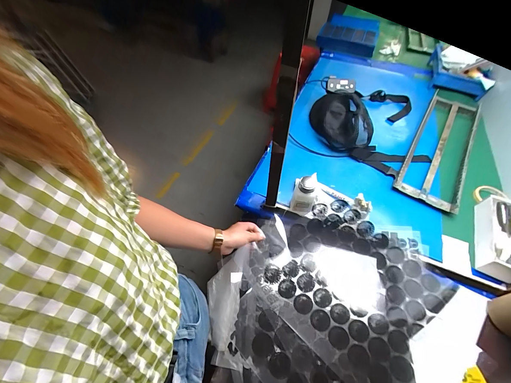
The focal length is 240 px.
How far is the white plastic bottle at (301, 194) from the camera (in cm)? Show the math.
Endpoints: (314, 173), (302, 215)
Actual span: about 11.3 cm
Span in pixels = sqrt((314 - 302)^2 + (215 - 173)^2) = 44 px
Depth = focal length * actual span / span in pixels = 240 * 11.3 / 44 = 61.6 cm
